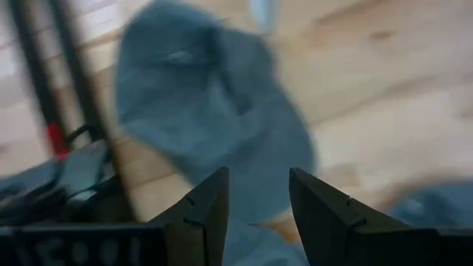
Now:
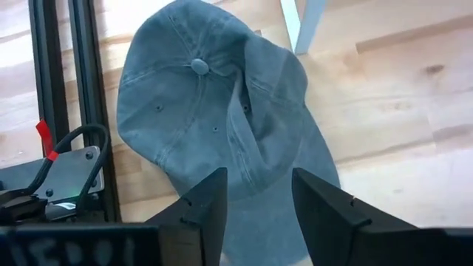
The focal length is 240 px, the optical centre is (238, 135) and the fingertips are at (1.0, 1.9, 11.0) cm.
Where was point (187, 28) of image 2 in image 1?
[162, 27]
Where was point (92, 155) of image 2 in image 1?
[98, 150]
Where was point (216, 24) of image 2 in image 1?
[186, 22]
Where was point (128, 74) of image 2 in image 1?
[121, 72]
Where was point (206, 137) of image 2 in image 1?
[196, 119]
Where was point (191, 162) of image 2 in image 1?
[187, 142]
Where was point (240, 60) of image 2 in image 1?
[215, 49]
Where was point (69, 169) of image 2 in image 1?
[79, 165]
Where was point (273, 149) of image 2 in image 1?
[254, 121]
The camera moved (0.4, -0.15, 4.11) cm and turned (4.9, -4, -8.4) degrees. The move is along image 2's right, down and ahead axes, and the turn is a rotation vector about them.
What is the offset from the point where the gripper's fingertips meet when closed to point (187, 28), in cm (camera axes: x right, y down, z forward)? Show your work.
In image 1: (162, 27)
Lens distortion: small
With the camera's turn undone = (162, 27) rotated by (-4.9, 4, 8.4) degrees = (196, 44)
Parallax in y = 44 - 28 = 16 px
Pixels from centre = 44 - 135 = -91 px
Depth = (focal length * move down - pixels from centre * move ahead) / parallax = (240 * (-0.15) - (-91) * 4.11) / 16 = (-36 - (-374.01)) / 16 = 338.01 / 16 = 21.1 cm
Right of the camera = (x - centre x) * depth / focal length = (187 - 238) * 21.1 / 240 = -4.5 cm
Down from the camera = (y - centre y) * depth / focal length = (28 - 135) * 21.1 / 240 = -9.4 cm
Offset = (right, down, depth) - fingertips = (-4.5, -9.4, 21.1) - (1.0, 1.9, 11.0) = (-5.5, -11.3, 10.1) cm
Between the fingers? no
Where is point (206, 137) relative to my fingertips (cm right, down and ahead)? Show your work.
In image 1: (196, 119)
Lens distortion: small
With the camera's turn undone = (196, 119) rotated by (-4.9, 4, 8.4) degrees = (214, 135)
Parallax in x = 214 - 206 = 8 px, too small to triangulate
Depth: about 23.3 cm
Right of the camera = (x - centre x) * depth / focal length = (206 - 238) * 23.3 / 240 = -3.1 cm
Down from the camera = (y - centre y) * depth / focal length = (137 - 135) * 23.3 / 240 = 0.2 cm
Offset = (right, down, depth) - fingertips = (-3.1, 0.2, 23.3) - (1.0, 1.9, 11.0) = (-4.1, -1.7, 12.3) cm
Between the fingers? no
